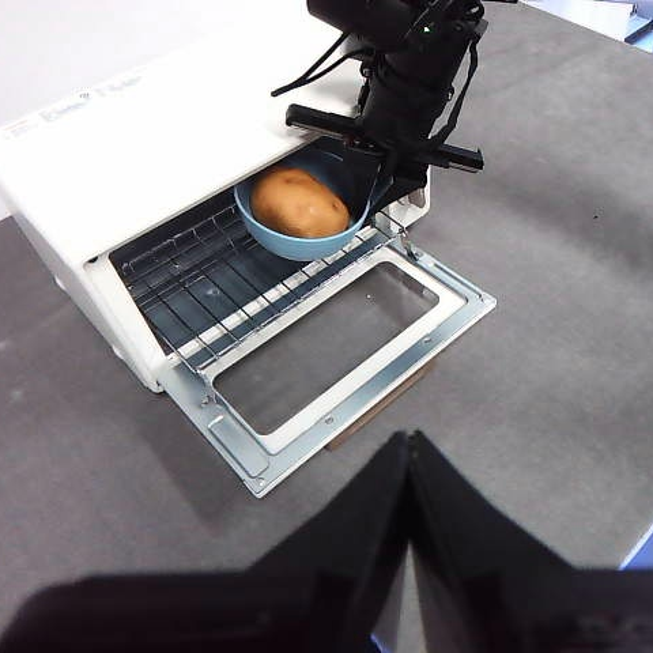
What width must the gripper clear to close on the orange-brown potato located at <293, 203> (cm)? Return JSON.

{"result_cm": 6.2}

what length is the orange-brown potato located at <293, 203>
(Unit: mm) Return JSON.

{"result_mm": 88}

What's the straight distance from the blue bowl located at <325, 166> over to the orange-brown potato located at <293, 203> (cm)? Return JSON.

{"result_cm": 6.4}

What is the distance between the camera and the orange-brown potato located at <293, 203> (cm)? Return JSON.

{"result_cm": 55.2}

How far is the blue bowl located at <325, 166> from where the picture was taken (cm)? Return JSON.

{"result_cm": 59.2}

